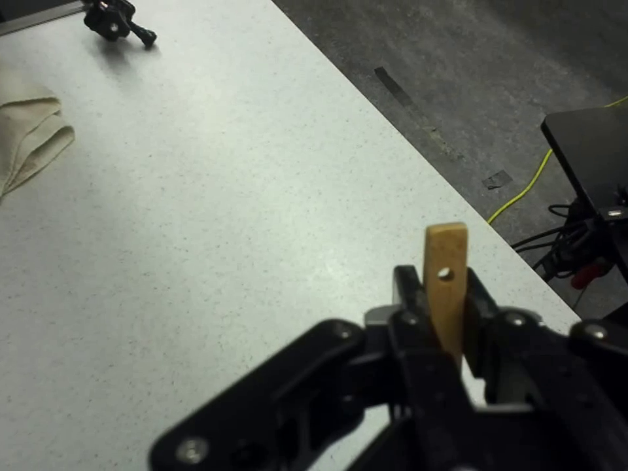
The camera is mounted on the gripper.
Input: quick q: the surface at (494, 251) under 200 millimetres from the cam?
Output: no
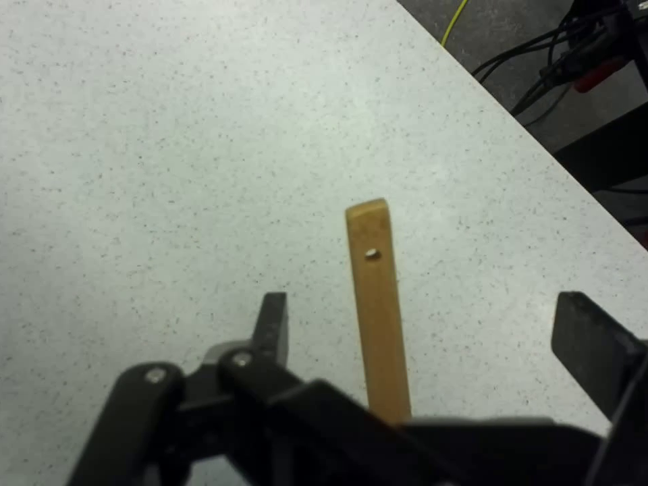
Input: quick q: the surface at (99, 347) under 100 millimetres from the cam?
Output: no
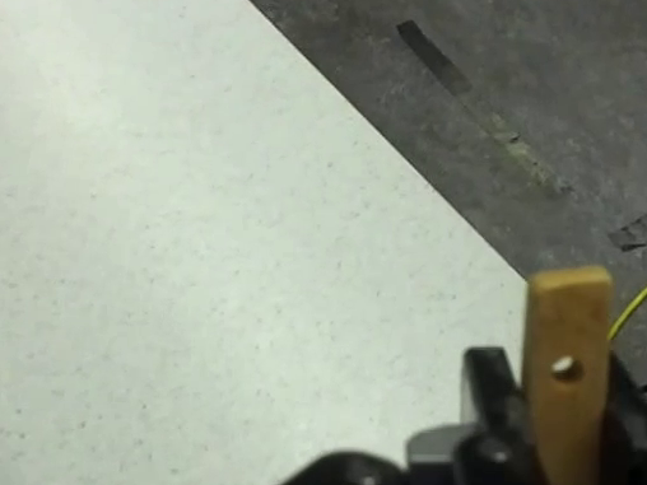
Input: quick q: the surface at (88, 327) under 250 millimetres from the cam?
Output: no
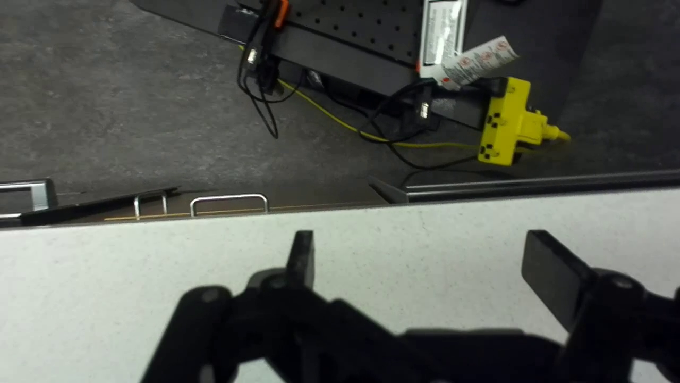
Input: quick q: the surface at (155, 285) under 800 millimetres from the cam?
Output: yes
